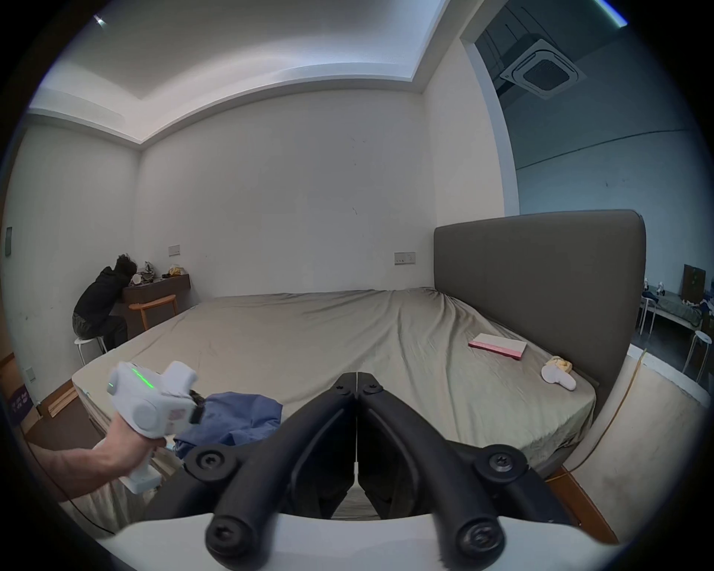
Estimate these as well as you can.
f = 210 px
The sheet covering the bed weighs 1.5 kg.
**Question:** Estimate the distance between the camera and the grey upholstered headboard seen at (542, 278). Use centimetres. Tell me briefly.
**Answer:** I'd estimate 58 centimetres.

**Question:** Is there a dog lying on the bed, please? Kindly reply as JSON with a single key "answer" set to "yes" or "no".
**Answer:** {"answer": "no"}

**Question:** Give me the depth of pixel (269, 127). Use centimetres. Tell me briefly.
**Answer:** Approximately 140 centimetres.

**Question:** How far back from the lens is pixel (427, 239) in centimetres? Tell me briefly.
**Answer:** 166 centimetres, roughly.

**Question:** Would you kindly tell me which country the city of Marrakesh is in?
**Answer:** Morocco

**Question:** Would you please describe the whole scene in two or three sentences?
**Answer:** A large bed with a wrinkled greyish-beige sheet and a grey headboard fills a white-walled room, with a blue cloth, a flat white and pink item and a small white and yellow object on it. A hand at the lower left holds a white device with a green light, while black gripper jaws reach in from the bottom. In the far left corner, a person in dark clothes sits on a stool, leaning over a desk.

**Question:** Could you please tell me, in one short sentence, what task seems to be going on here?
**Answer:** Someone seems to be using hand-held grippers to handle a blue cloth on a bed.

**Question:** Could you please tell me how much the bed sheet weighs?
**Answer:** 1.5 kg

